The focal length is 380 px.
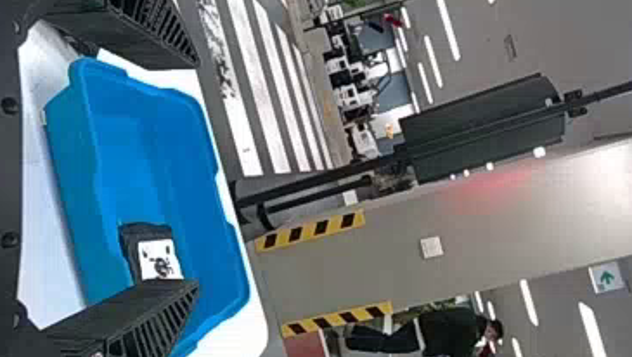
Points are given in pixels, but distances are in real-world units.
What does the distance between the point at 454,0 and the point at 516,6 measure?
2.351 meters

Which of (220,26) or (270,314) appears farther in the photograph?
(220,26)

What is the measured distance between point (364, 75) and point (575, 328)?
19.750 feet

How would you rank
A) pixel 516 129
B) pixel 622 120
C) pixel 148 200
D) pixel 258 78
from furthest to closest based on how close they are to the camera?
pixel 258 78 → pixel 622 120 → pixel 516 129 → pixel 148 200

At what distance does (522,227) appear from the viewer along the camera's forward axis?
2.304 m

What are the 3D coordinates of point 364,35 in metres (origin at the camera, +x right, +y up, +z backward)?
(1.077, 3.162, -8.192)

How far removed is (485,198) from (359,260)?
918 millimetres

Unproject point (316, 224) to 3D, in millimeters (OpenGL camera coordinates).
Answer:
(4, -313, -2584)

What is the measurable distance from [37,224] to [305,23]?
8042mm

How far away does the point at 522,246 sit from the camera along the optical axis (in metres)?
2.307

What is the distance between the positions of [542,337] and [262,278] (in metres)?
5.531

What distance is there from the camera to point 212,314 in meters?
0.494

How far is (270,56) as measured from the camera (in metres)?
4.625

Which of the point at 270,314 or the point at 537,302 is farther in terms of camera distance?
the point at 537,302

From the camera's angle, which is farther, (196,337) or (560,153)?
(560,153)

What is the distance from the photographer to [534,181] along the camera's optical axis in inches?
89.83

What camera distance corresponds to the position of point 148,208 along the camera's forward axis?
0.525m

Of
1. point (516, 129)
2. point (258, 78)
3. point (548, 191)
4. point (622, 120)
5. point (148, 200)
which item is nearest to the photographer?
point (148, 200)

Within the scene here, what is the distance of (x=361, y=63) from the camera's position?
8219 mm

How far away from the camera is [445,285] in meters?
2.413

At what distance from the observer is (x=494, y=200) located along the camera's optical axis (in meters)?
2.338

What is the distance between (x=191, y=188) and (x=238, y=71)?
2.951 metres

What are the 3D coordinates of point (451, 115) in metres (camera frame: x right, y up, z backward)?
(0.640, 0.300, -1.741)
